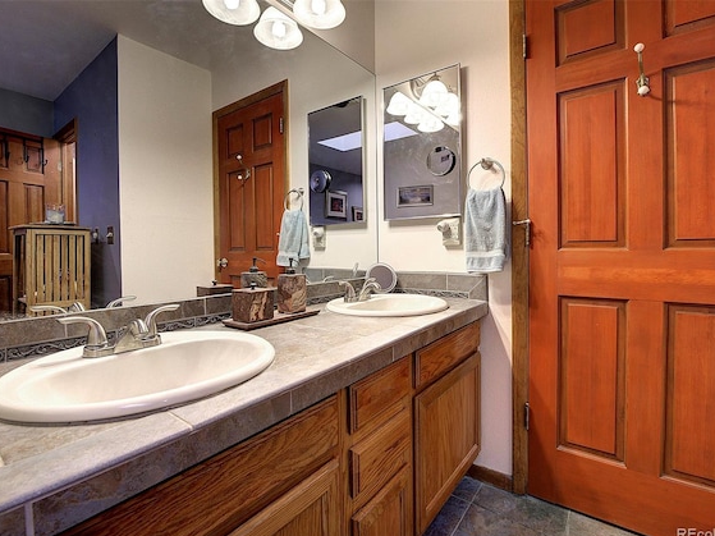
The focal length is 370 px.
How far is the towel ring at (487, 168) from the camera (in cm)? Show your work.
Edge pixels: (466, 173), (506, 173)
Real span ~ 16.9 cm
Span in pixels = 506 - 466 = 40 px
Depth = focal length * real span / span in pixels = 370 * 16.9 / 40 = 156.3 cm
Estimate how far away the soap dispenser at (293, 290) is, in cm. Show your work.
Edge pixels: (291, 259), (291, 314)
Real span ~ 20.2 cm
Span in pixels = 314 - 259 = 55 px
Depth = focal length * real span / span in pixels = 370 * 20.2 / 55 = 135.9 cm
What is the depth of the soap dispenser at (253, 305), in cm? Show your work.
Edge pixels: (231, 305), (274, 305)
Real span ~ 13.8 cm
Span in pixels = 274 - 231 = 43 px
Depth = focal length * real span / span in pixels = 370 * 13.8 / 43 = 118.7 cm
